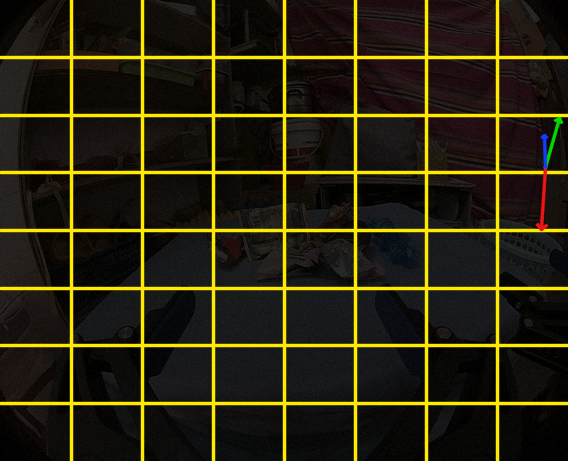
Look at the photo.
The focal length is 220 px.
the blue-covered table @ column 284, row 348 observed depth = 0.189 m
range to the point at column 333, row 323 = 0.214 m
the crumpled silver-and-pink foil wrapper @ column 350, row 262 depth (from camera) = 0.271 m
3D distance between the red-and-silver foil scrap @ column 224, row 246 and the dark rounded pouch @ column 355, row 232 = 0.217 m
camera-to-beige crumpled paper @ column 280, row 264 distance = 0.318 m
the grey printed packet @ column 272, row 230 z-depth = 0.395 m
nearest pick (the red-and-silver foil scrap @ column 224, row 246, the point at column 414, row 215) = the red-and-silver foil scrap @ column 224, row 246
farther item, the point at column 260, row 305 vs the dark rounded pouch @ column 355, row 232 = the dark rounded pouch @ column 355, row 232
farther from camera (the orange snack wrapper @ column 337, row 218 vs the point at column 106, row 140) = the point at column 106, row 140
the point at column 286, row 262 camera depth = 0.319 m
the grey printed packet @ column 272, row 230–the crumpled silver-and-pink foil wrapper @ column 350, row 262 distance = 0.167 m
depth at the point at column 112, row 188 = 0.619 m
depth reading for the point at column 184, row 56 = 0.805 m
